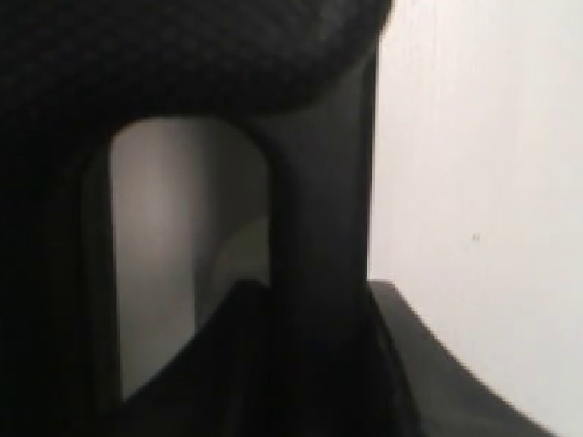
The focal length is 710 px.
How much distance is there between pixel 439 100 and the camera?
0.455 feet

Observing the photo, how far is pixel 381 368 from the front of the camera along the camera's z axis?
0.292 ft

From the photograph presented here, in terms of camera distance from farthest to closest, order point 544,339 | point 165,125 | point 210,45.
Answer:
point 544,339, point 165,125, point 210,45

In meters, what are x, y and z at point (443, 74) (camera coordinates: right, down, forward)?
(0.030, -0.028, 0.137)

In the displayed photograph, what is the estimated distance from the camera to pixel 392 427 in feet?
0.241

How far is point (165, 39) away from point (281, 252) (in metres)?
0.033

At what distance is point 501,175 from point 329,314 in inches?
2.62

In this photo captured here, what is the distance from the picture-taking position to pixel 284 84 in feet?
0.254

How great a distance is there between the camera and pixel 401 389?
81mm

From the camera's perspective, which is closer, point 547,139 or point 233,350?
point 233,350

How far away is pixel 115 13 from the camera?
73mm

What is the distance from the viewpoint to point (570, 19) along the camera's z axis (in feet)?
0.448

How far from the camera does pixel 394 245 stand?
14.8cm

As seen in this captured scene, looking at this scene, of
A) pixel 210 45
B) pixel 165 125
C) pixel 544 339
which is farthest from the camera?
pixel 544 339

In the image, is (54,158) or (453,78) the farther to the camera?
(453,78)

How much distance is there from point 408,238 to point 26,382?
8.2 centimetres

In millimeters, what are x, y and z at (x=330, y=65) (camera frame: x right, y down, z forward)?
(4, -17, 77)

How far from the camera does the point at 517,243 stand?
152 mm

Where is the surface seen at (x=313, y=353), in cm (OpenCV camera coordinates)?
(0.3, 1.8, 9.6)

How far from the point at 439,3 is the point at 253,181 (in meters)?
0.049

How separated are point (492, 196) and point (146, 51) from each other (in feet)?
0.306

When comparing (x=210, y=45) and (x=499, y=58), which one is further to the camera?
(x=499, y=58)

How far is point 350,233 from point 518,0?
0.228 ft
